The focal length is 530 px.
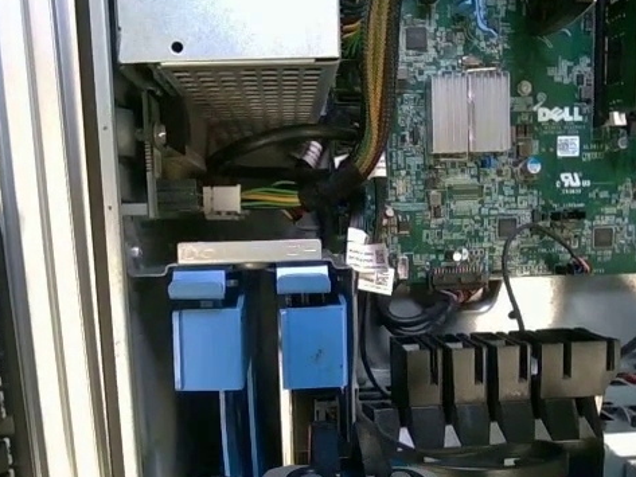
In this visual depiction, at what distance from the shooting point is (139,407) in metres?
0.153

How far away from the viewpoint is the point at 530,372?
0.780ft

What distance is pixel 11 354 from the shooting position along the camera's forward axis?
301 millimetres

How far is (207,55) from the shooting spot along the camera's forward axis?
0.151m

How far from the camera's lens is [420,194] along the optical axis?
307 mm

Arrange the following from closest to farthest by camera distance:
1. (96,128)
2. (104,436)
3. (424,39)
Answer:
(96,128), (424,39), (104,436)

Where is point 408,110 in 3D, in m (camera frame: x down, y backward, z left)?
(-0.071, -0.304, -0.050)

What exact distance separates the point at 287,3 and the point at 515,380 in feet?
0.601

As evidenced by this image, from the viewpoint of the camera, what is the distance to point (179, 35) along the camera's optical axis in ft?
0.494

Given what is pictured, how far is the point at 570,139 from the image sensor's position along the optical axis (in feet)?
1.019

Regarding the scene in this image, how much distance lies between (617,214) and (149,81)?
0.275 m

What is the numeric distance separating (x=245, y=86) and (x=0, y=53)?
21.5cm

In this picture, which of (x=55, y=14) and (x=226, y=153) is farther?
(x=55, y=14)

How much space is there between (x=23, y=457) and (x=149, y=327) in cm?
21.1

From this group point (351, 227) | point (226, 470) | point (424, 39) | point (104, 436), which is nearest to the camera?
point (226, 470)

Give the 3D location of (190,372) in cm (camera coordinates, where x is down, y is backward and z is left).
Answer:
(4.2, -16.3, 4.0)

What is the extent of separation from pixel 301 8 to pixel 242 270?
82 millimetres

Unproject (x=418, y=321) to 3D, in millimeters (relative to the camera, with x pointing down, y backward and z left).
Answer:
(48, -300, -57)

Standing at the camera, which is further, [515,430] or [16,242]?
[16,242]

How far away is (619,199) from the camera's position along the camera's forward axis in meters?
0.315

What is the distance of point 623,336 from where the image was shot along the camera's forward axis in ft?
1.082

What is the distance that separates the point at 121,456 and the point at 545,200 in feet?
0.865
